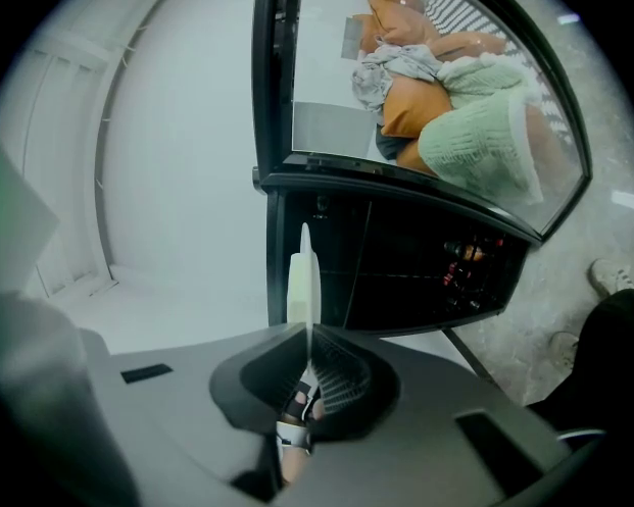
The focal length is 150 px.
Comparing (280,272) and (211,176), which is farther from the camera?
(211,176)

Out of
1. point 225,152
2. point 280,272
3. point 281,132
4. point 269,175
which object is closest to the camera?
point 281,132

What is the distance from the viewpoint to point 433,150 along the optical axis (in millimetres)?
381

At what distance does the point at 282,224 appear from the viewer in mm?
269

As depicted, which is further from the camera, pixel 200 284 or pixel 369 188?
pixel 200 284

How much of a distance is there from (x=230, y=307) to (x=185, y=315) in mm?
274

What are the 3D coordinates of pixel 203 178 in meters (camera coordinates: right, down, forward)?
(-0.559, -0.374, 0.610)

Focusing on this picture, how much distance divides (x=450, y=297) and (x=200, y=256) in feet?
4.030

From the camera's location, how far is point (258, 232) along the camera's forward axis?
710 millimetres

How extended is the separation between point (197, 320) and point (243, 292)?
31.1cm

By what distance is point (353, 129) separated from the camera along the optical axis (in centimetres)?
15.9

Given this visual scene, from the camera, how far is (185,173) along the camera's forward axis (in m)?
0.595

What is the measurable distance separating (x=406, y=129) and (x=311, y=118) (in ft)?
1.827

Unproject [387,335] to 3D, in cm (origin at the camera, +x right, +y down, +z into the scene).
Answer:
(18.9, 21.9, 36.6)

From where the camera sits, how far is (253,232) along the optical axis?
70.9 cm

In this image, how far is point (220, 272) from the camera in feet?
2.559

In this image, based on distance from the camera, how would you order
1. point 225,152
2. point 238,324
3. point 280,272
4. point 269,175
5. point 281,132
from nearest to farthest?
point 281,132, point 269,175, point 280,272, point 225,152, point 238,324

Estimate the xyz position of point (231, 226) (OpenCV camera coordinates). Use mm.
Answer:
(-425, -132, 698)

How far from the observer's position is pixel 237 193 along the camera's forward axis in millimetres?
644

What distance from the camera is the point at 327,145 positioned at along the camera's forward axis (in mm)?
173

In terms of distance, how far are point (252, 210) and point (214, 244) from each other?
28.9cm

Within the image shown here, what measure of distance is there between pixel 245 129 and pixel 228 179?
0.246 metres

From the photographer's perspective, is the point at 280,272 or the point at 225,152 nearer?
the point at 280,272
